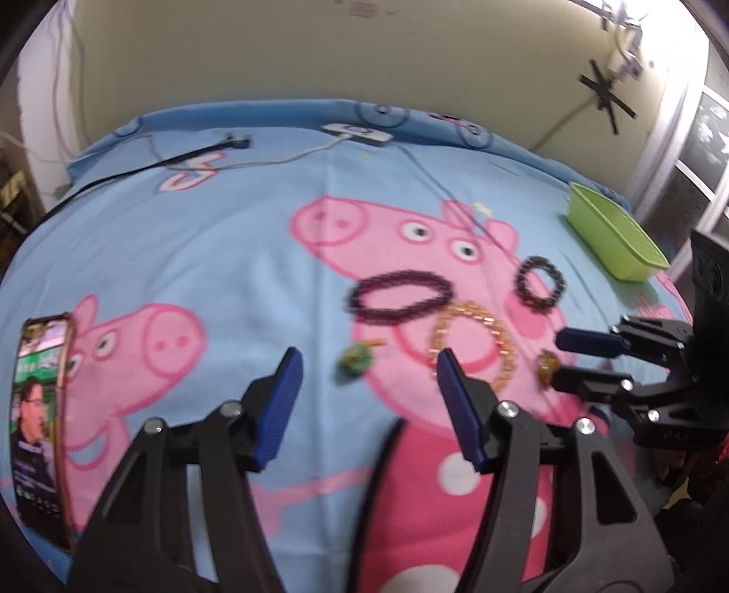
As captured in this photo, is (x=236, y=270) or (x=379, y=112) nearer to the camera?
(x=236, y=270)

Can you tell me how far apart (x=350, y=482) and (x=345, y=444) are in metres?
0.019

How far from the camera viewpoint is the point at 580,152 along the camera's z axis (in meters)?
0.434

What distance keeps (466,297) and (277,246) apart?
0.460 ft

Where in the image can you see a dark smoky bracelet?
[540, 260]

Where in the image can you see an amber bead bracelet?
(465, 310)

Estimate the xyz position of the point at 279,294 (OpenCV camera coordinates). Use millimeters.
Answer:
(-55, 3, 167)

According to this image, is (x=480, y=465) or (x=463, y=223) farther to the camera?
(x=463, y=223)

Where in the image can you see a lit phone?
[43,411]

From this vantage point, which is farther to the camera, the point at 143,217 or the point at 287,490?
the point at 143,217

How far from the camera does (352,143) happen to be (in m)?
0.346

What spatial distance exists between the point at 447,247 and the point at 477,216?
7.5 centimetres

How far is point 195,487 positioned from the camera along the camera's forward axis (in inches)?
3.40

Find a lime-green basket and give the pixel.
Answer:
(611,237)

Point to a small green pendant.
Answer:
(356,358)

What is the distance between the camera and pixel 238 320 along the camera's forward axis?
14.9cm

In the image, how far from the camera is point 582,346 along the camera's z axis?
0.150 m

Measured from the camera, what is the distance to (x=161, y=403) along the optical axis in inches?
4.19

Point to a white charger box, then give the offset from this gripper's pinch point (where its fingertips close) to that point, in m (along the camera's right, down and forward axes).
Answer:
[358, 132], offset (-0.014, -0.257, 0.227)

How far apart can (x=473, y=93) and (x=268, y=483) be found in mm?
541

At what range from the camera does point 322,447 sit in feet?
0.377

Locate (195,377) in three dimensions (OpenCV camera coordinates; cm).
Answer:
(-9.1, 4.6, 12.2)

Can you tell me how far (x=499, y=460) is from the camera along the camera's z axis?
0.060 metres
